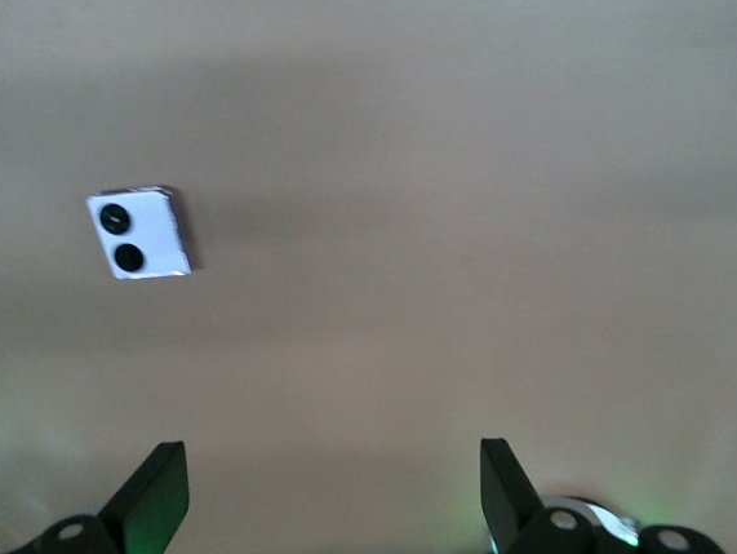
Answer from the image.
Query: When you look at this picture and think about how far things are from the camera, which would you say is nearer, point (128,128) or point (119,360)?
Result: Point (128,128).
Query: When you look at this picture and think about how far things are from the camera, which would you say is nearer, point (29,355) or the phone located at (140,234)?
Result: The phone located at (140,234).
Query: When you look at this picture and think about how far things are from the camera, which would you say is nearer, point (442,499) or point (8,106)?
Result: Point (8,106).
